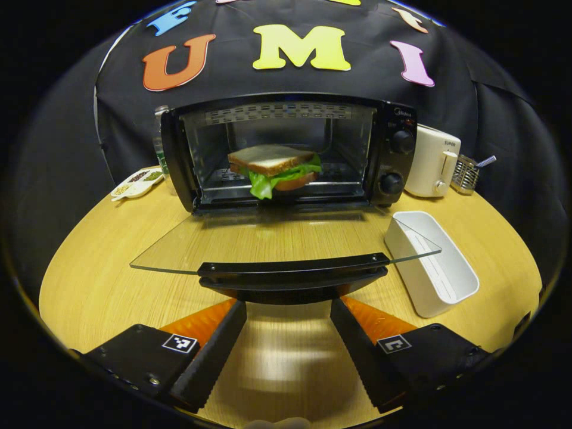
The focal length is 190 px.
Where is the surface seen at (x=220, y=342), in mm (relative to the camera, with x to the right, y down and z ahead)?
(-38, 82, 80)

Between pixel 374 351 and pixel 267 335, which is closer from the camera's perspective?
pixel 374 351

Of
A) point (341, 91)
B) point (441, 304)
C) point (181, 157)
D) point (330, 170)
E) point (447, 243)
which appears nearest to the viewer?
point (441, 304)

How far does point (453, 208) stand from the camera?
283mm

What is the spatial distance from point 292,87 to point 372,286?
643mm

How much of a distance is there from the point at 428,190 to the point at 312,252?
0.935ft

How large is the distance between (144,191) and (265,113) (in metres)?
0.36

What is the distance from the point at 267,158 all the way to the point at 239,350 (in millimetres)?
272

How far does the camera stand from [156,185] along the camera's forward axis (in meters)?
0.41

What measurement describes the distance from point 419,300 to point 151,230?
39.5 centimetres

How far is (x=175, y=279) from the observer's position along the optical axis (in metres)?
0.20

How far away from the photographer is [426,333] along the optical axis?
57 millimetres

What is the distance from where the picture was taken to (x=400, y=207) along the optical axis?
0.29 meters

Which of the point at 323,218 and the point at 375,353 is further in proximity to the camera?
the point at 323,218

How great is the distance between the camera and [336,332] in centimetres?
14.0

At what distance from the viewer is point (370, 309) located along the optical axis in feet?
0.35

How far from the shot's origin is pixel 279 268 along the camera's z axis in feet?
0.35

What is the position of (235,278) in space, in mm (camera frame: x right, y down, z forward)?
(-32, 45, 110)

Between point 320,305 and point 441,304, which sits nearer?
point 441,304

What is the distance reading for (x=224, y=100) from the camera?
0.17 metres

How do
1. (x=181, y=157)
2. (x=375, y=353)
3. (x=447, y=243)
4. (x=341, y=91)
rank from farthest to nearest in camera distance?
(x=341, y=91), (x=181, y=157), (x=447, y=243), (x=375, y=353)

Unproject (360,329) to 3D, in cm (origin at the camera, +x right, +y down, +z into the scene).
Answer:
(4.2, 7.5, 8.4)

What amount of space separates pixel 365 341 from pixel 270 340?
10.3cm
